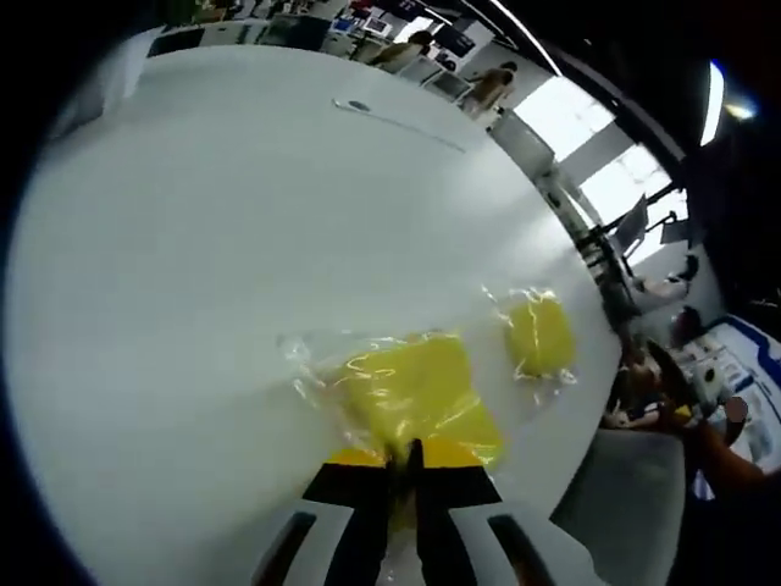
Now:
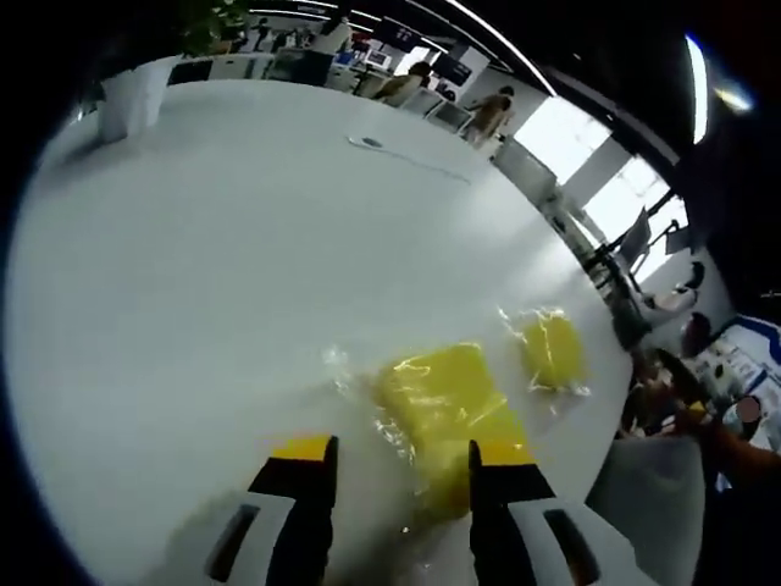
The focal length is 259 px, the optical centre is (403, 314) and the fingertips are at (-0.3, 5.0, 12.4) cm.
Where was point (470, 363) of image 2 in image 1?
[447, 356]
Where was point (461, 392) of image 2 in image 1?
[432, 390]
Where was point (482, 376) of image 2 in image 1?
[460, 368]
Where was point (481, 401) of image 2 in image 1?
[452, 399]
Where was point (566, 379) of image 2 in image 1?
[552, 366]
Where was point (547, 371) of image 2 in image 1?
[532, 359]
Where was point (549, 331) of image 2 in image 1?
[538, 317]
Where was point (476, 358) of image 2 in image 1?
[455, 349]
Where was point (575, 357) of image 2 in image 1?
[563, 343]
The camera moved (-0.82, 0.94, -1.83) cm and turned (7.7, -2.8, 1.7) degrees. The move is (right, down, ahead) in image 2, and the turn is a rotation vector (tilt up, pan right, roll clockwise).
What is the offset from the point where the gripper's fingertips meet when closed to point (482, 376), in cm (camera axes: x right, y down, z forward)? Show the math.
Same point in image 1: (460, 368)
Lens distortion: small
With the camera's turn undone = (460, 368) rotated by (-7.7, 2.8, -1.7) degrees = (478, 405)
Shift in y = 405 - 376 = 29 px
Pixels from centre = 405 - 314 = 91 px
Depth = (focal length × move down - pixels from centre × move ahead) / shift = (259 × 0.94 - 91 × (-1.83)) / 29 = (243.46 - (-166.53)) / 29 = 409.99 / 29 = 14.1 cm
Right of the camera ≈ 4.6 cm
Down from the camera ≈ 3.6 cm
Offset = (right, down, depth) - fingertips = (4.6, 3.6, 14.1) - (-0.3, 5.0, 12.4) = (4.9, -1.4, 1.7) cm
Would closing now pinch that exact spot? no
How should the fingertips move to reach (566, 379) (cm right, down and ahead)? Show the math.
Same point in image 1: (552, 366)
Lens distortion: too large to triangulate
Depth by eye ≈ 22.6 cm
Right of the camera ≈ 17.1 cm
Down from the camera ≈ 6.7 cm
Offset = (right, down, depth) - fingertips = (17.1, 6.7, 22.6) - (-0.3, 5.0, 12.4) = (17.4, 1.7, 10.2) cm
Would closing now pinch that exact spot? no
